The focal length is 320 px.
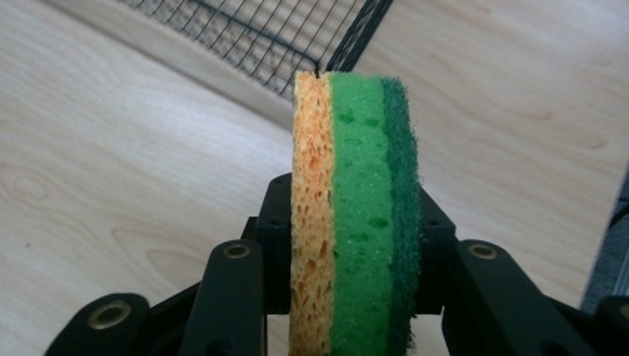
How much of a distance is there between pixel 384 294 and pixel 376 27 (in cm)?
23.1

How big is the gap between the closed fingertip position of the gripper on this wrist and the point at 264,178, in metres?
0.119

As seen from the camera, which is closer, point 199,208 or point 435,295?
point 435,295

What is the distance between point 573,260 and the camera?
21.5cm

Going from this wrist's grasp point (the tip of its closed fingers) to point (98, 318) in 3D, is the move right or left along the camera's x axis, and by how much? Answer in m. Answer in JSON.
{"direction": "left", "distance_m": 0.046}

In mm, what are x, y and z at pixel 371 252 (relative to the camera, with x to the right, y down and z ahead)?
(11, 15, 64)

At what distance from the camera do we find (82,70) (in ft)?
0.773

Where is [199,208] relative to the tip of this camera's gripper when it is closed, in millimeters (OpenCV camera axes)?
(-86, 14, 105)

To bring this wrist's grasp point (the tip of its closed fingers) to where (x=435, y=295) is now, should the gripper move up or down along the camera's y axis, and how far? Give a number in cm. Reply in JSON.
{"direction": "down", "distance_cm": 2.2}

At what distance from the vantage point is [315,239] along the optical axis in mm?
66

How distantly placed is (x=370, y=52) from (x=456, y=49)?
0.217ft

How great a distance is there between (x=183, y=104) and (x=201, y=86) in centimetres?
1.8

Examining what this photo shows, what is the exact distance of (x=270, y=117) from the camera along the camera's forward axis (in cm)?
23.1

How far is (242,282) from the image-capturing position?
0.203ft

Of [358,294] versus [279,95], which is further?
[279,95]

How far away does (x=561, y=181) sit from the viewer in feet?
0.739

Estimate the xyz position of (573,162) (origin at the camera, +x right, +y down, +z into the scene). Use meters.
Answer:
(0.185, -0.011, 0.228)

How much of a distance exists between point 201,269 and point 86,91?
0.155 metres

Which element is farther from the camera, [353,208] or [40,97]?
[40,97]

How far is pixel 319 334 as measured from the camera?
0.065 m

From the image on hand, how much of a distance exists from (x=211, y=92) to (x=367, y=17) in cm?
13.2

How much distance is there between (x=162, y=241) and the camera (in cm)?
21.3

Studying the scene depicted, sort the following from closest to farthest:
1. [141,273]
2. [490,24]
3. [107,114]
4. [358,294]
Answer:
[358,294], [141,273], [107,114], [490,24]

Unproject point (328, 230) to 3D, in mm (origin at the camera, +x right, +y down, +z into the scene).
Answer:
(3, 11, 65)

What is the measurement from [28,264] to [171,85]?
0.151 m

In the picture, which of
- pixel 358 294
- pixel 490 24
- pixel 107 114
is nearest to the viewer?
pixel 358 294

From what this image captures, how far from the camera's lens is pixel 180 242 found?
0.213m
